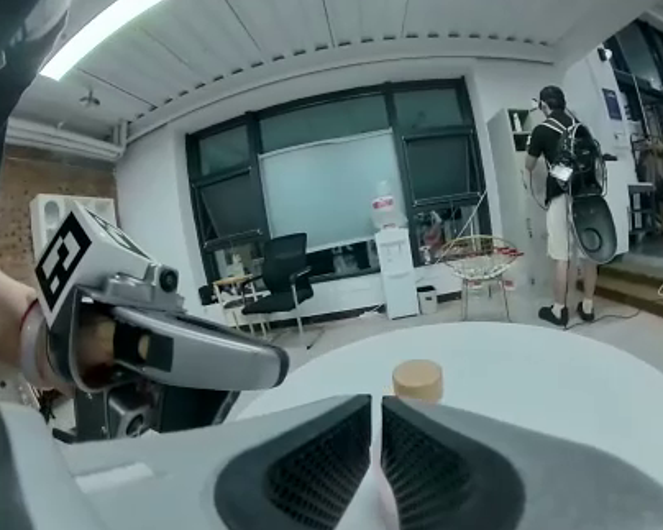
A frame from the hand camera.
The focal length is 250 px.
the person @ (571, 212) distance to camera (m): 1.16
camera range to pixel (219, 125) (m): 3.10
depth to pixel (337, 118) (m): 2.87
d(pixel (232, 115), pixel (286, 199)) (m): 1.37
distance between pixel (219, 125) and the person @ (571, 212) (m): 3.97
